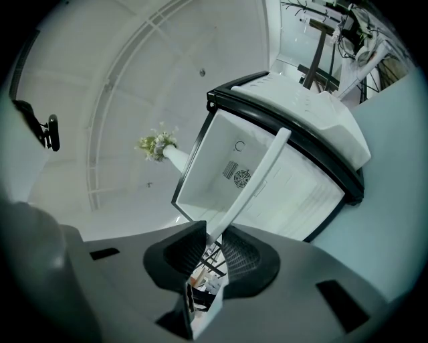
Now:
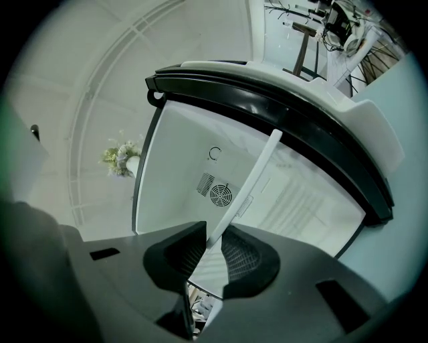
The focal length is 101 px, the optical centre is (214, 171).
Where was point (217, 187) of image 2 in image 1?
[240, 172]
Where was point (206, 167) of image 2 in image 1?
[232, 157]
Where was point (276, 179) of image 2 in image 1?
[285, 168]
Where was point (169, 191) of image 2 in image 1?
[205, 172]
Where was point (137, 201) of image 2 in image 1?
[185, 177]
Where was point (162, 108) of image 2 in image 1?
[214, 114]
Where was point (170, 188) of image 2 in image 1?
[206, 170]
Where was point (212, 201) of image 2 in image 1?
[235, 183]
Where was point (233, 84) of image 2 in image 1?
[266, 113]
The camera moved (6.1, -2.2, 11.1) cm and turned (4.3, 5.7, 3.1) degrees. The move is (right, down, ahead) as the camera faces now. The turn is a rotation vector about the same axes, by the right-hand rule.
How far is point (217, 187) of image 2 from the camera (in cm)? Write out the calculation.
Same point in image 1: (240, 172)
Lens distortion: small
Corrected for the turn = (240, 172) rotated by (-4.3, -5.7, -3.1) degrees = (230, 178)
Disparity in x = 230 − 217 = 13 px
Pixels from centre = 230 − 214 = 16 px
Depth = (focal length × move right − pixels from centre × move ahead) ÷ disparity = (101 × 6.1 − 16 × 11.1) ÷ 13 = (616.1 − 177.6) ÷ 13 = 438.5 ÷ 13 = 33.7 cm
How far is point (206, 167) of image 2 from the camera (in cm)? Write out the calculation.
Same point in image 1: (232, 157)
Lens distortion: small
Corrected for the turn = (232, 157) rotated by (-4.3, -5.7, -3.1) degrees = (221, 164)
Disparity in x = 221 − 206 = 15 px
Pixels from centre = 221 − 214 = 7 px
Depth = (focal length × move right − pixels from centre × move ahead) ÷ disparity = (101 × 6.1 − 7 × 11.1) ÷ 15 = (616.1 − 77.7) ÷ 15 = 538.4 ÷ 15 = 35.9 cm
